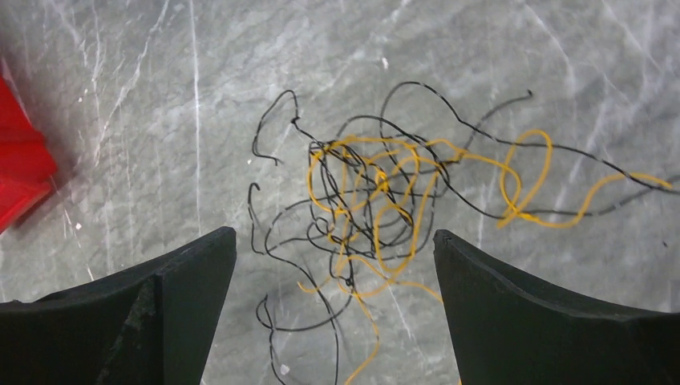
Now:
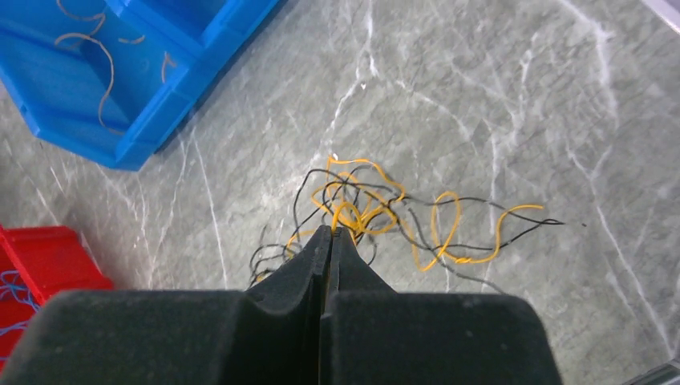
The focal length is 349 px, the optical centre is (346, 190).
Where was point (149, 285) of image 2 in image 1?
[95, 156]
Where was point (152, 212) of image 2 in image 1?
[110, 61]
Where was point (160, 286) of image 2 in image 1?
[110, 162]
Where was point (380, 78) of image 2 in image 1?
out of view
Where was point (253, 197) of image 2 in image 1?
[257, 84]
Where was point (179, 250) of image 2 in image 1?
[141, 124]
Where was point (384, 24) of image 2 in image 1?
out of view
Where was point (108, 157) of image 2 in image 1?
out of view
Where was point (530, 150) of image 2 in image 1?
[644, 136]
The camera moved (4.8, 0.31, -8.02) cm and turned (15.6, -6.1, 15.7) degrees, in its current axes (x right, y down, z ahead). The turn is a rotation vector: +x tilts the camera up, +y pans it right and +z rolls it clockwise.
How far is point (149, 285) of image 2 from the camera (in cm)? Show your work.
In image 1: (95, 156)
Lens distortion: small
Corrected for the turn = (95, 156) rotated by (-15.6, 6.1, -15.7) degrees = (153, 312)
Shift in y = 312 − 285 = 27 px
Pixels from centre = 312 − 190 = 122 px
Depth = (focal length × move down − pixels from centre × move ahead) / shift = (349 × 0.31 − 122 × (-8.02)) / 27 = (108.19 − (-978.44)) / 27 = 1086.63 / 27 = 40.2 cm
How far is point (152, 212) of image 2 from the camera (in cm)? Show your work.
In image 1: (110, 61)
Lens distortion: small
Corrected for the turn = (110, 61) rotated by (-15.6, 6.1, -15.7) degrees = (157, 221)
Shift in y = 221 − 212 = 9 px, too small to triangulate
Depth by eye ≈ 41.5 cm
